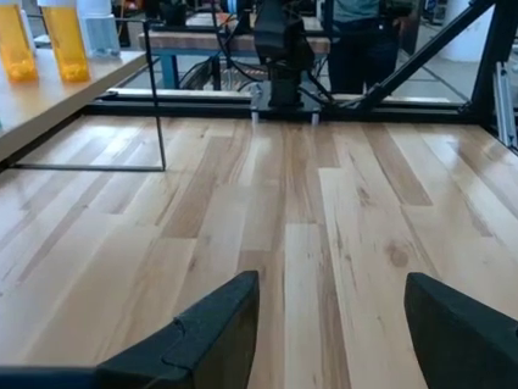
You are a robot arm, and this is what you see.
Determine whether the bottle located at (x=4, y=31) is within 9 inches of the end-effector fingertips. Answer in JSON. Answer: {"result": false}
